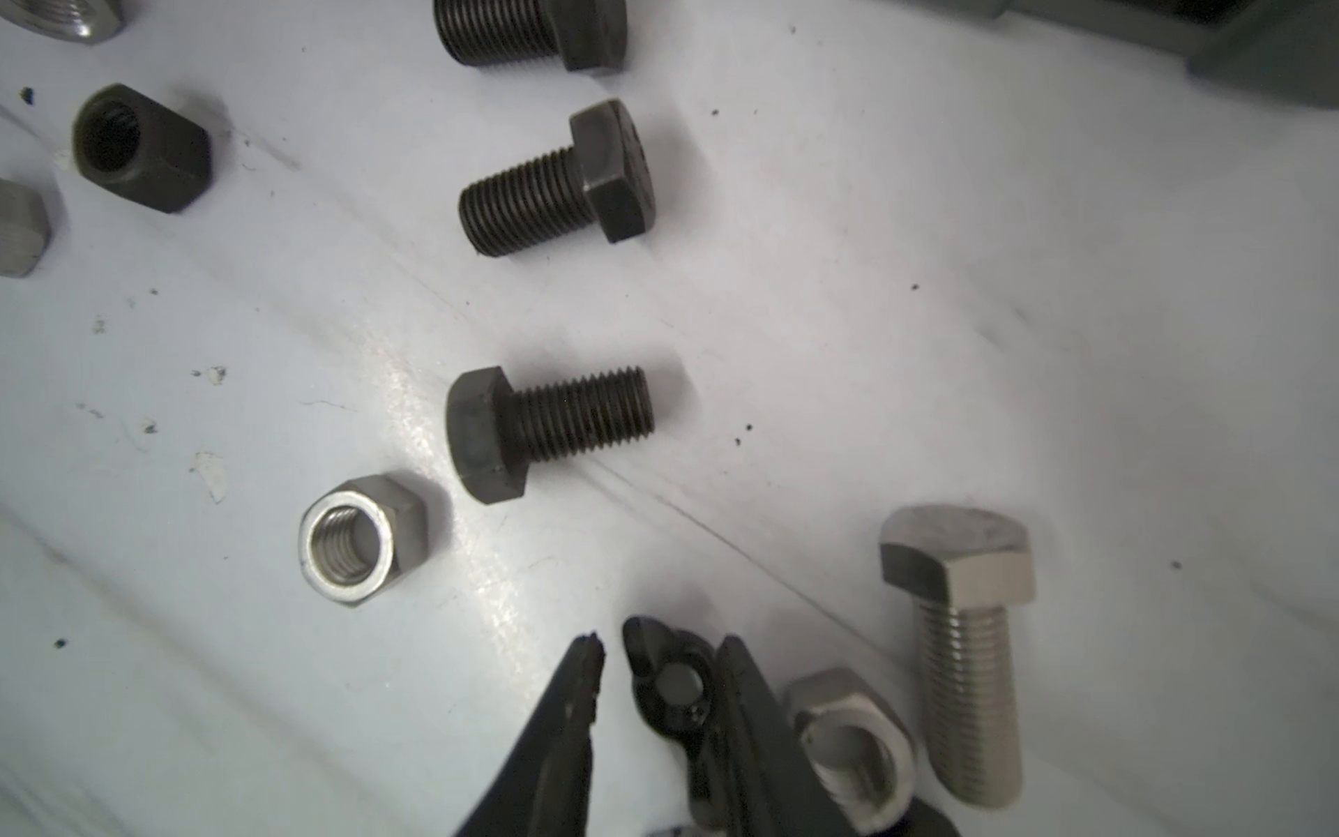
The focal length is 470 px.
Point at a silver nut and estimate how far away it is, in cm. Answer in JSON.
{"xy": [365, 527], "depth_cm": 11.5}
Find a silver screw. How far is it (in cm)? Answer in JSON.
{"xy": [955, 553], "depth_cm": 8.1}
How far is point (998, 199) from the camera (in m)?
0.102
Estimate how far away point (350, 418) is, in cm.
11.8
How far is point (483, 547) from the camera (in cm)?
11.4
